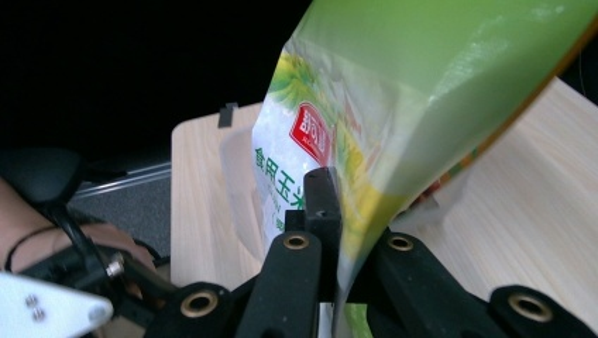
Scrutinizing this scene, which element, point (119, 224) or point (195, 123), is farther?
point (119, 224)

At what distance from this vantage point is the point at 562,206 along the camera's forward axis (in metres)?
0.346

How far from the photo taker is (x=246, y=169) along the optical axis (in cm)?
37.0

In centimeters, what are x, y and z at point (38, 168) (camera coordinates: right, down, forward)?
(-32.2, -0.1, 37.7)

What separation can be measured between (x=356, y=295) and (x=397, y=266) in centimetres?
2.0

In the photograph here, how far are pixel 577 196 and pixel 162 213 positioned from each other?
115.1 centimetres

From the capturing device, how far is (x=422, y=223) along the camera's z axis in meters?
0.334

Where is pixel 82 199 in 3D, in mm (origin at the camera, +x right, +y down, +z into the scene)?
(-858, 120, 1208)

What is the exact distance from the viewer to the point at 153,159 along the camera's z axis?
4.165ft

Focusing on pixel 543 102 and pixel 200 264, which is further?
pixel 543 102

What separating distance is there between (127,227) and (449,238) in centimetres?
111.5

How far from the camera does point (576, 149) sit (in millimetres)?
392

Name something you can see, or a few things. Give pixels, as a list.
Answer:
- bag [395, 92]

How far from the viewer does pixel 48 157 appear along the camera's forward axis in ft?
1.276

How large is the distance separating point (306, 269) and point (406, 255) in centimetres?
2.3

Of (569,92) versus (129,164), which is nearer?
(569,92)

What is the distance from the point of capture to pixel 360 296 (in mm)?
78

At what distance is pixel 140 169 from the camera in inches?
50.42
